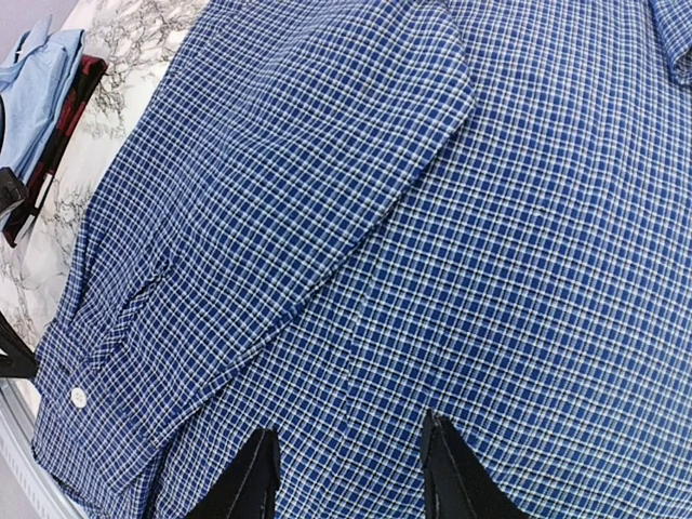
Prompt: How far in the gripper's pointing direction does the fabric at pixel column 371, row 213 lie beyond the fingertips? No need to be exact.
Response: Approximately 0.10 m

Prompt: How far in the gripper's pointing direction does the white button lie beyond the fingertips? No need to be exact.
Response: Approximately 0.07 m

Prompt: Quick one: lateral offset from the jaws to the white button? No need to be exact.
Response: 0.16 m left

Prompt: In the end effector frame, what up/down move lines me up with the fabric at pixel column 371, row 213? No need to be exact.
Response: 0.03 m up

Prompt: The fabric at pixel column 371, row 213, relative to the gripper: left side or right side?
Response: Right

